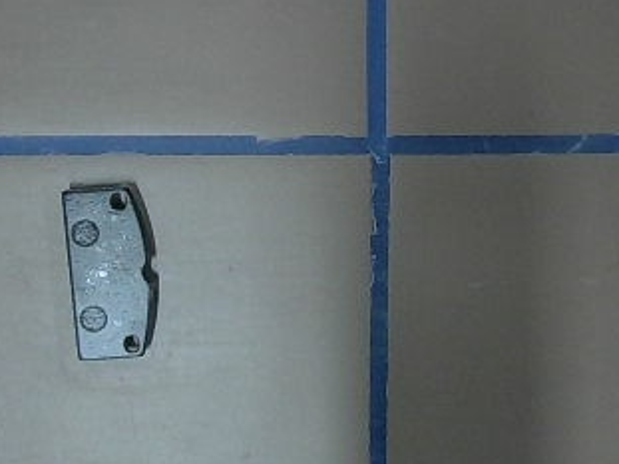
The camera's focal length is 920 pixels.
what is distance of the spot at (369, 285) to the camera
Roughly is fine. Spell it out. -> Forty-nine centimetres.
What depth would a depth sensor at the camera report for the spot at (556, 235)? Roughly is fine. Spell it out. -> Forty-nine centimetres.
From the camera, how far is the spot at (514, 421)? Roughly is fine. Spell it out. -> Fifty centimetres.
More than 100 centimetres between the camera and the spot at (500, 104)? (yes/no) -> No.
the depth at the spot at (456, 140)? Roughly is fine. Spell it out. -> Forty-eight centimetres.
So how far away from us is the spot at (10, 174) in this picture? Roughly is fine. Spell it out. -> Forty-eight centimetres.
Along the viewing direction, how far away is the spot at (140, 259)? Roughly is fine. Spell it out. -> Forty-eight centimetres.
